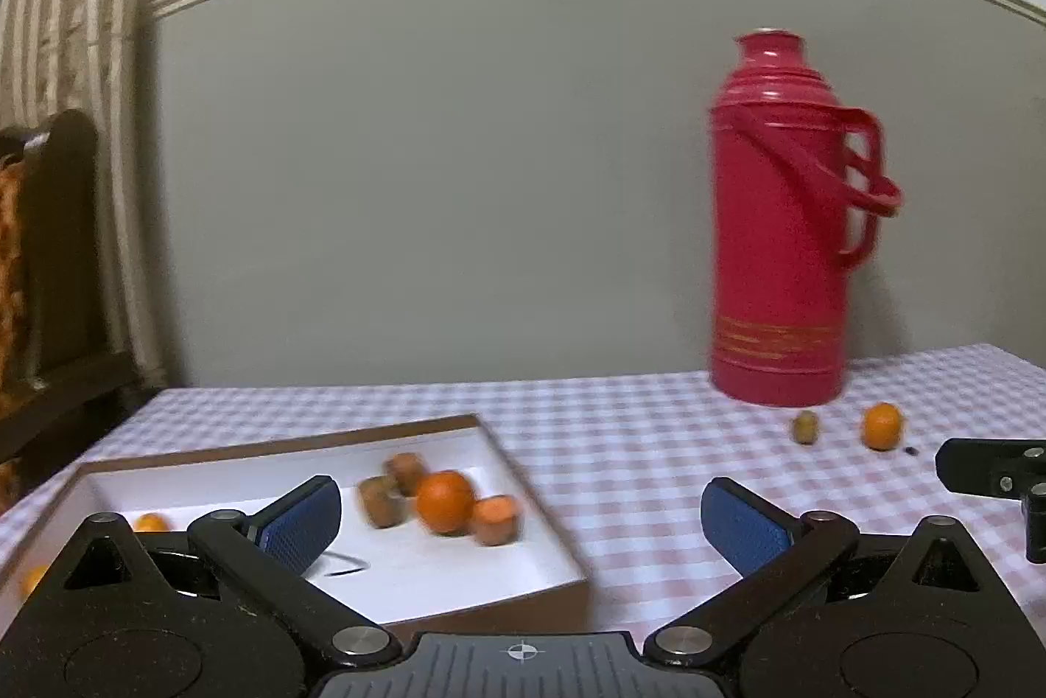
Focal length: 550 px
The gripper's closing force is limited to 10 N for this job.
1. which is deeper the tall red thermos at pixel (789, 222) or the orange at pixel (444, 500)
the tall red thermos
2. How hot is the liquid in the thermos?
I can't tell from a photo whether the thermos holds any liquid or how hot it is.
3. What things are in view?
Thermos, open box, fruit, checkered tablecloth, chair, curtain, gripper
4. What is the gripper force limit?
The gripper force limit is 10 N.
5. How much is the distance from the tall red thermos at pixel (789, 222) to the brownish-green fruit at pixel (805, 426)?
182 mm
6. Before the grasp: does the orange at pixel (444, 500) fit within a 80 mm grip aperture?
yep
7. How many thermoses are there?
There is one thermos.
